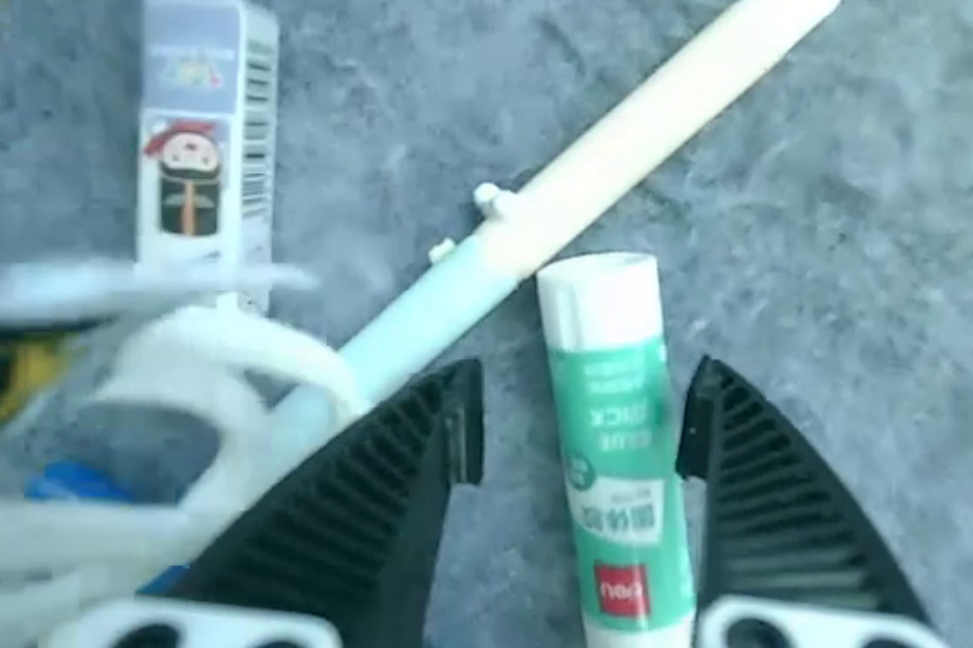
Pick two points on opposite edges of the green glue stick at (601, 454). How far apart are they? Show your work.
Real size ~ 1.8 cm
Edges: (562, 459), (674, 446)
Apparent size = sqrt((674 - 562)**2 + (459 - 446)**2) = 113 px
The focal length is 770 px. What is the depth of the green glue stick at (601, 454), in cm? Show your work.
Distance = focal length * real size / apparent size = 770 * 1.8 / 113 = 12.3 cm
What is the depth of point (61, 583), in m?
0.130
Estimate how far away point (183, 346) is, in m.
0.124
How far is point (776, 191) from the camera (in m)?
0.134
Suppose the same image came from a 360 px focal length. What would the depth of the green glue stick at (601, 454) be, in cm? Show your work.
Distance = focal length * real size / apparent size = 360 * 1.8 / 113 = 5.7 cm
